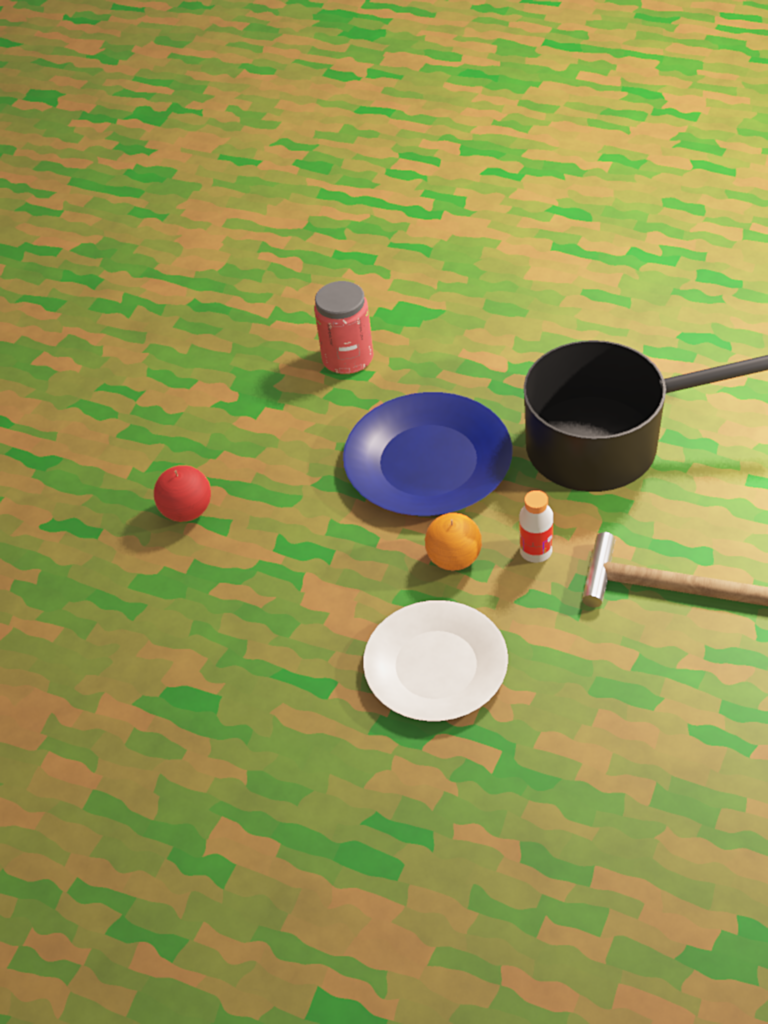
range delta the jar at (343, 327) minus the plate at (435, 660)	0.29 m
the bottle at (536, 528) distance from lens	1.76 m
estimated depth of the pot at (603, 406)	1.99 m
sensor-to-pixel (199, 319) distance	2.21 m
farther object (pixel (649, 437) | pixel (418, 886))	pixel (649, 437)
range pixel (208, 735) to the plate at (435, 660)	0.31 m
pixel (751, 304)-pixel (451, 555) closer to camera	pixel (451, 555)
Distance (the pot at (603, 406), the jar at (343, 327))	0.41 m
